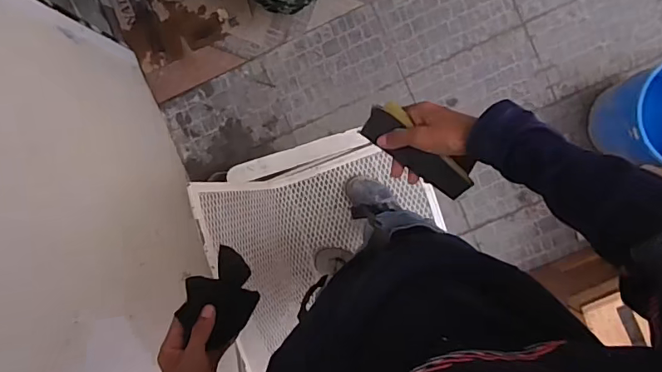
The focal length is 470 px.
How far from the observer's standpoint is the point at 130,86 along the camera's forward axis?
4.952 feet

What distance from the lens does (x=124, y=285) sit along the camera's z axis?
39.92 inches

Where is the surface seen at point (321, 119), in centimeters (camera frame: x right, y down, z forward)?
(-3.7, -23.7, 167.4)

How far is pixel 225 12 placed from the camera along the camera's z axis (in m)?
1.654

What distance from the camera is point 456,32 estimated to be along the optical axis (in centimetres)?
166.2

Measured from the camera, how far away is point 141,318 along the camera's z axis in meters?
0.976

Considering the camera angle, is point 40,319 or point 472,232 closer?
point 40,319

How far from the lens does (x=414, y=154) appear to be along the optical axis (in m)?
0.576

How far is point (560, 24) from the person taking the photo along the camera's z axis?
1639mm

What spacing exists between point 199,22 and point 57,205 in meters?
1.003

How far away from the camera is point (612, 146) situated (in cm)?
153.6

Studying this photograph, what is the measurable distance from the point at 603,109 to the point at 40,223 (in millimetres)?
1620

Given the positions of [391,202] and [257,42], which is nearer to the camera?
[391,202]

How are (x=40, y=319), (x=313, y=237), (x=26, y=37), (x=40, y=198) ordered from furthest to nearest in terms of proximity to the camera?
(x=313, y=237)
(x=26, y=37)
(x=40, y=198)
(x=40, y=319)

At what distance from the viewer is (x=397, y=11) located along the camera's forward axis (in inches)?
64.91

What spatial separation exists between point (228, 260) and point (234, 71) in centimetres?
124.4

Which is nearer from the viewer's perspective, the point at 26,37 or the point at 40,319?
the point at 40,319

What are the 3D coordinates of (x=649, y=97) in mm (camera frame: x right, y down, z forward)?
(870, -240, 1336)

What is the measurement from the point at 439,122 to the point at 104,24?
1550 millimetres

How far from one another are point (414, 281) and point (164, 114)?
4.632 ft

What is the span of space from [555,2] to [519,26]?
0.137 meters

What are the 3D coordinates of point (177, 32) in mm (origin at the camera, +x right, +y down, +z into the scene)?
(-552, -548, 1653)

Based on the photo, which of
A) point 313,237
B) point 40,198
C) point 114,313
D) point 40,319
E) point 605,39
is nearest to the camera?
point 40,319
